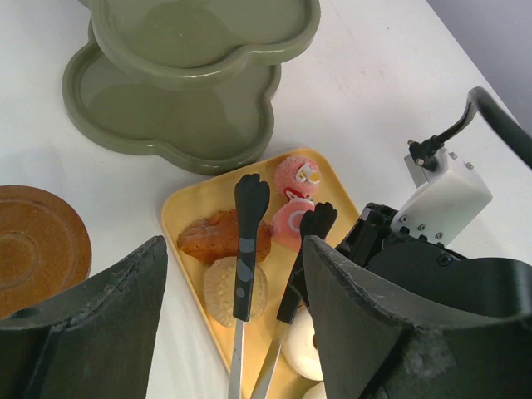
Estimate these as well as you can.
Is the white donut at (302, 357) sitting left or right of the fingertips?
right
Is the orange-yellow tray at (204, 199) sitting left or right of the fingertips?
left
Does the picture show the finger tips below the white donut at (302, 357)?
no
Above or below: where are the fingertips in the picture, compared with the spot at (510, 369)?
above
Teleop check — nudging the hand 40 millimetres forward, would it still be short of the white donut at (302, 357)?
no
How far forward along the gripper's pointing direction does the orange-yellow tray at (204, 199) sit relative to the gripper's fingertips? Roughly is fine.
18 centimetres
